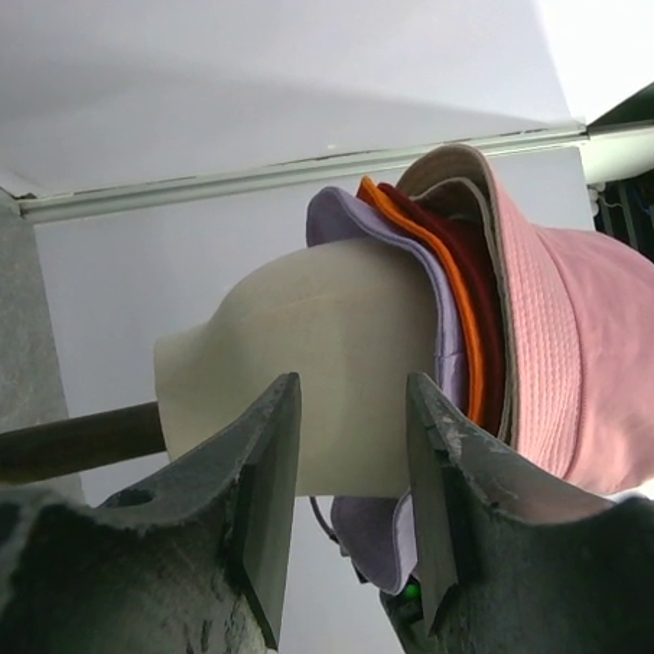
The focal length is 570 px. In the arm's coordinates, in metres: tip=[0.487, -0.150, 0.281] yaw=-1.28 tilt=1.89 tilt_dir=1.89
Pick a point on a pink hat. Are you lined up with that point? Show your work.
Pink hat: at (605, 371)
Going straight down, the gripper lands: left of the picture
Error right in the picture ≈ -0.020 m (measured in the arm's xy plane; from this camera angle, the point appears right of the landing spot)
Error up in the picture ≈ 0.081 m
Picture right, in the arm's axes = (cos(yaw), sin(yaw)) = (cos(-1.28), sin(-1.28)) = (0.287, -0.958)
Picture up, in the arm's axes = (-sin(yaw), cos(yaw)) = (0.958, 0.287)
Move = error right * picture right + error up * picture up = -0.020 * (0.287, -0.958) + 0.081 * (0.958, 0.287) = (0.072, 0.042) m
Target = tip + move = (0.487, -0.150) + (0.072, 0.042) = (0.559, -0.108) m
Distance to move = sqrt(0.072^2 + 0.042^2) = 0.083 m
Lined up (within 0.02 m)? 0.083 >= 0.02, so no
